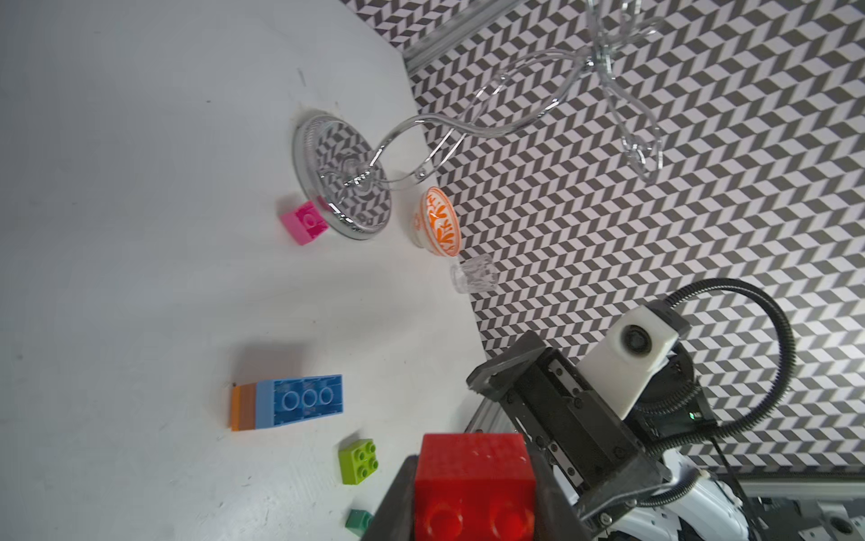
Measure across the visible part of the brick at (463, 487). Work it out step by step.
Real span ≈ 2.8 cm
Edges: (415, 487), (535, 487)
Span in the image = 535 − 415 = 120 px
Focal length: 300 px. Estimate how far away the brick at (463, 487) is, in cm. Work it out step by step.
Distance from the camera = focal length × real span ÷ span in the image = 300 × 2.8 ÷ 120 = 7.0 cm
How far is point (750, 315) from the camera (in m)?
0.56
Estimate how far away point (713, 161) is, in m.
0.53
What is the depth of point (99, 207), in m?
0.20
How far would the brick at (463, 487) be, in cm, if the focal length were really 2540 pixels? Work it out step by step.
Distance from the camera = focal length × real span ÷ span in the image = 2540 × 2.8 ÷ 120 = 59.3 cm
